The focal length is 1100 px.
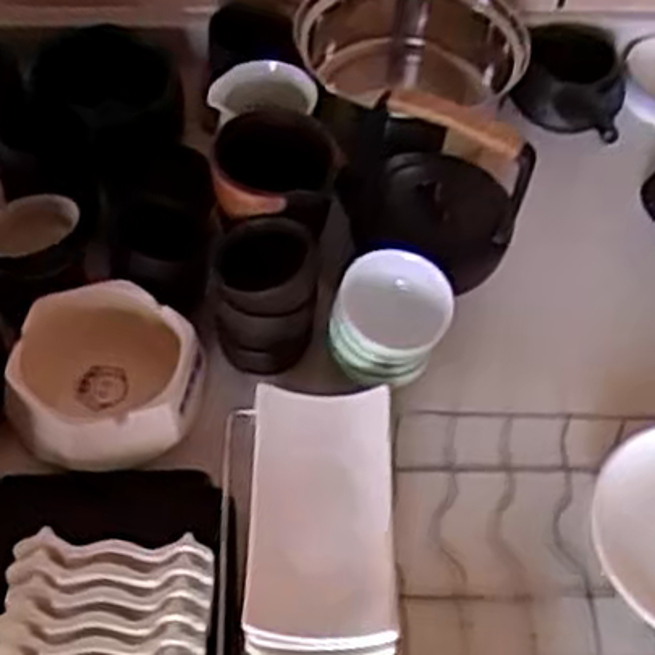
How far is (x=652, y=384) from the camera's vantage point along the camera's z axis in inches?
28.69

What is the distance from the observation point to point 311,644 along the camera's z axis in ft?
1.80

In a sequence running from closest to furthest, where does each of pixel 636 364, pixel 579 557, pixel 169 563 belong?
pixel 169 563, pixel 579 557, pixel 636 364

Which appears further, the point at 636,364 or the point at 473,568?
the point at 636,364

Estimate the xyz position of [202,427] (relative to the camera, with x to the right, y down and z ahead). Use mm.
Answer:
(-76, 61, 674)

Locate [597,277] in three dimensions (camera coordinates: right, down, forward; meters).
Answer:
(0.199, -0.037, 0.805)

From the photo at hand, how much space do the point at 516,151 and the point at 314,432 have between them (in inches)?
8.29

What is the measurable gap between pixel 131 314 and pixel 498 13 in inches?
14.00

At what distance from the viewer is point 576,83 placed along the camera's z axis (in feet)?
2.75

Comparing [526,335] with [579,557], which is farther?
[526,335]

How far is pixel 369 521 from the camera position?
594 mm

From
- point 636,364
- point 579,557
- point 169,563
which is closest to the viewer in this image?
point 169,563

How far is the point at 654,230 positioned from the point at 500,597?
0.33m

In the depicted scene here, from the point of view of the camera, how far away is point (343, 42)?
0.89m

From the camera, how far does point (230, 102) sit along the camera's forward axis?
777 mm

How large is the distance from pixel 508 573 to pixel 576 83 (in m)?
0.40

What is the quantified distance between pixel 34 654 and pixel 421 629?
0.21 metres

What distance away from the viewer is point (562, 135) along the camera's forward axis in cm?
87.3

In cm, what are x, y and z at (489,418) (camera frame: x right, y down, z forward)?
(10.0, 5.6, 67.8)

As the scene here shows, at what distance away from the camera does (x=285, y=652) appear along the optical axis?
55.2cm

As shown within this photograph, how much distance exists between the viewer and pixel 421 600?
62.4 cm

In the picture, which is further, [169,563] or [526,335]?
[526,335]

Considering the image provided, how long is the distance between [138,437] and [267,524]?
0.09 m
